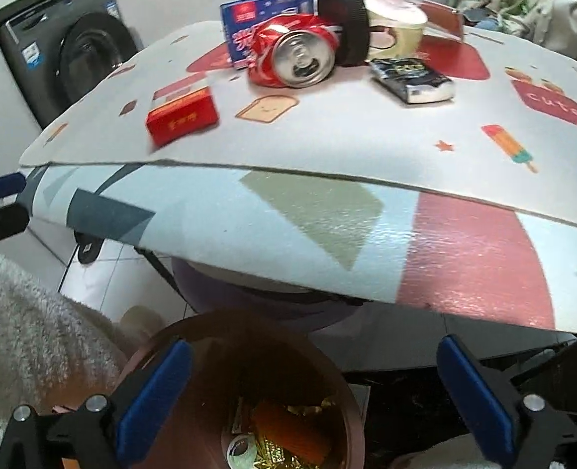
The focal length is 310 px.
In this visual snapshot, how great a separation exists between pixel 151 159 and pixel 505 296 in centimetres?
25.1

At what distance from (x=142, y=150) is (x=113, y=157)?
1.44 inches

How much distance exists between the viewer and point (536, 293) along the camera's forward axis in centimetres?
11.1

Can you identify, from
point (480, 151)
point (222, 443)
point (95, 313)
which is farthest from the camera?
point (95, 313)

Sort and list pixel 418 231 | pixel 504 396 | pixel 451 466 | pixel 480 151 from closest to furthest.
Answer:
pixel 504 396 < pixel 418 231 < pixel 480 151 < pixel 451 466

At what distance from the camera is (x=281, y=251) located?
0.156 metres

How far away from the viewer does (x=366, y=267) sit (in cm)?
14.1

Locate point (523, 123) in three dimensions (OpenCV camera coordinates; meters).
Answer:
(0.188, -0.096, 0.183)

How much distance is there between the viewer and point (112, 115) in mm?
315

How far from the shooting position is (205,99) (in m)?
0.213

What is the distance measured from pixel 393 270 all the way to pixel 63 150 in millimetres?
390

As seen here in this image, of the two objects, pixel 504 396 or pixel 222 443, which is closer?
pixel 504 396

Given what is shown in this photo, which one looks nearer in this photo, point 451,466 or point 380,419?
point 451,466

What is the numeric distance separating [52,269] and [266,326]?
0.949m

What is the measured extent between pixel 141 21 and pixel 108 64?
25.1 cm

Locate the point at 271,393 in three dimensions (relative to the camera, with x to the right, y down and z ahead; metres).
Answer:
(-0.029, 0.234, 0.412)

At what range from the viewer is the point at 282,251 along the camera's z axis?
15.5cm

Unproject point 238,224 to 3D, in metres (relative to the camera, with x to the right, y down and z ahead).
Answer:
(-0.028, -0.006, 0.168)

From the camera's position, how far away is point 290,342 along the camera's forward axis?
28.8 centimetres

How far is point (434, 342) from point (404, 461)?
0.856 ft

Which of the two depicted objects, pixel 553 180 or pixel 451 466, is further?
pixel 451 466

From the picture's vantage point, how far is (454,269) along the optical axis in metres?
0.129

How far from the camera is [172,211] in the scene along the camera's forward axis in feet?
0.607
